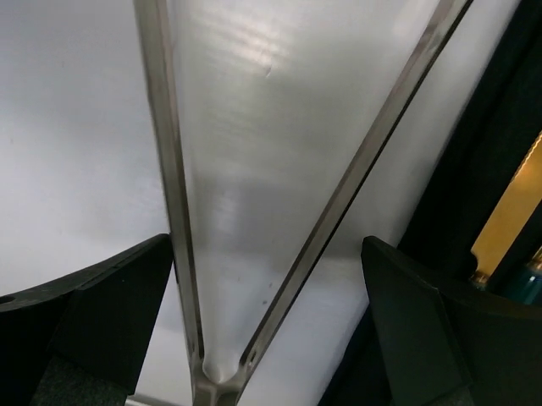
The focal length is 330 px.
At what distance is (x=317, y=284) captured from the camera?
6.20 inches

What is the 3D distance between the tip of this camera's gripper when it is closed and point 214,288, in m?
0.037

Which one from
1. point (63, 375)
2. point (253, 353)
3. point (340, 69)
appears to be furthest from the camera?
point (253, 353)

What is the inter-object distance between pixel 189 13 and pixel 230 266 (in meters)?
0.107

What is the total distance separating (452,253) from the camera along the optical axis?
0.140 meters

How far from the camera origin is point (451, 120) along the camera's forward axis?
0.129 metres

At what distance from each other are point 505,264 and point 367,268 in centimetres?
5.8

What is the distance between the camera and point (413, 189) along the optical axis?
5.49 inches

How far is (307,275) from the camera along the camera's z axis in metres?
0.156

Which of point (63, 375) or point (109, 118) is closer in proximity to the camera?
point (63, 375)

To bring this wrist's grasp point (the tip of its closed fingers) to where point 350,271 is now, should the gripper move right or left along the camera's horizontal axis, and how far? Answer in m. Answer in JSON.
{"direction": "right", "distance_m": 0.039}

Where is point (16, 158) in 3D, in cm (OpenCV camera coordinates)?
(-11.6, -1.9, 14.6)

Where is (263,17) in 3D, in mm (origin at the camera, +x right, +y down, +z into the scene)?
(-5, -68, 122)

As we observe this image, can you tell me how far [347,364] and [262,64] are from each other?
147 millimetres

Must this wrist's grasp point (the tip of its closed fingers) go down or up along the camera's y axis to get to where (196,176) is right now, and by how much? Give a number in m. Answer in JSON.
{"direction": "up", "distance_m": 0.030}

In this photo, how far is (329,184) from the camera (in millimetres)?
141

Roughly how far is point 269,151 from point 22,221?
123 millimetres

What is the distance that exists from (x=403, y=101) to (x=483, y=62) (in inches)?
1.23

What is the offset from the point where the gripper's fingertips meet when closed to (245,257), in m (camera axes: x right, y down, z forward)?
(-0.010, 0.008, 0.006)

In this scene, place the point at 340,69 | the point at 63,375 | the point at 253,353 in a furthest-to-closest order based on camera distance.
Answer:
the point at 253,353, the point at 340,69, the point at 63,375

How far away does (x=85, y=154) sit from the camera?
0.144m

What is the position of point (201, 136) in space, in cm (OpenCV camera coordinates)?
(-3.2, -2.7, 13.8)

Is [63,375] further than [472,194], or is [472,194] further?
[472,194]

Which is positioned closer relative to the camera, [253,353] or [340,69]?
[340,69]

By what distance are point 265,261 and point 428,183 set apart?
0.079 metres

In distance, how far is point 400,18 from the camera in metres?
0.119

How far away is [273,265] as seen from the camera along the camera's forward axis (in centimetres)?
15.6
